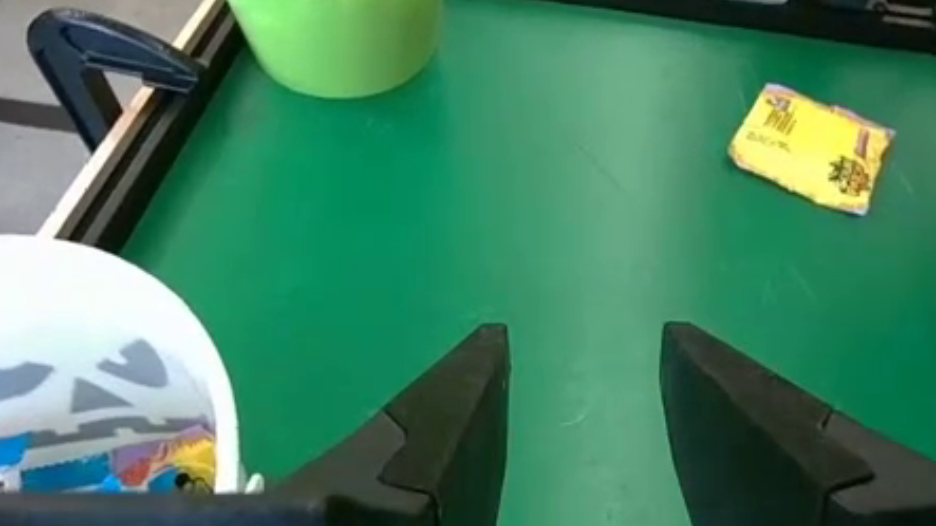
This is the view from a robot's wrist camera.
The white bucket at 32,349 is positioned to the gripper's left.
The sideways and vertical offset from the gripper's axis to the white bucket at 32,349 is 167 mm left and 50 mm down.
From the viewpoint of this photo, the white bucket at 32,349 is 213 mm away.
